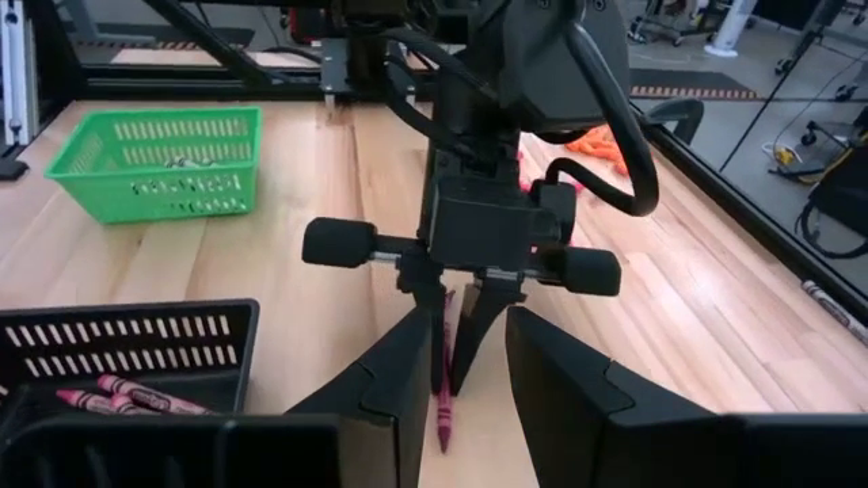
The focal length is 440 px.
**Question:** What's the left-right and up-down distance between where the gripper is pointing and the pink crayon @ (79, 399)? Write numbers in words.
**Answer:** left: twenty-one centimetres, down: eleven centimetres

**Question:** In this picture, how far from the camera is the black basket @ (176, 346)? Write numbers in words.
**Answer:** twenty-six centimetres

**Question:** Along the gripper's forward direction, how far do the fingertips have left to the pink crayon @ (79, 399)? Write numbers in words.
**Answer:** eleven centimetres

